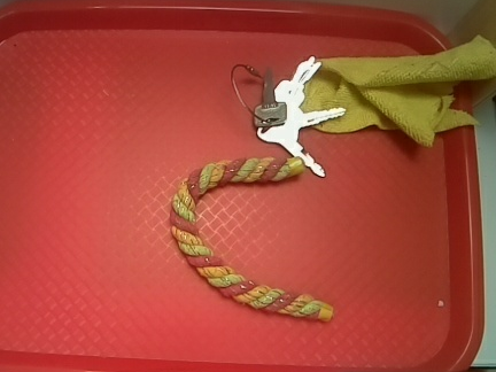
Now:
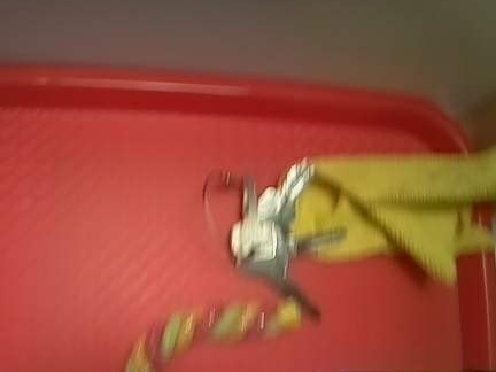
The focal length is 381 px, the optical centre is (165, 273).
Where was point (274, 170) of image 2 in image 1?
[290, 69]
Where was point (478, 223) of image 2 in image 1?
[458, 106]
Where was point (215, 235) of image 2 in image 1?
[242, 113]
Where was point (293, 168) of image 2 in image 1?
[302, 63]
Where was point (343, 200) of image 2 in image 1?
[343, 86]
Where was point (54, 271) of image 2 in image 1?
[123, 137]
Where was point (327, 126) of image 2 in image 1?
[333, 37]
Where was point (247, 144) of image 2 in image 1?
[269, 50]
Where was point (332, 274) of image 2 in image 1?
[334, 144]
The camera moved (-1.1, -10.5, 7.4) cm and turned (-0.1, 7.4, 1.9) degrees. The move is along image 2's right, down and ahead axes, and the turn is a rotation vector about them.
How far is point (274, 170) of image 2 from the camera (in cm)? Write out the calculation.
Same point in image 1: (290, 69)
Lens distortion: too large to triangulate
Depth by eye ≈ 23.2 cm
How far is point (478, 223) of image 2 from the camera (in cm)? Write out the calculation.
Same point in image 1: (458, 106)
Lens distortion: too large to triangulate
Depth by eye ≈ 22.0 cm
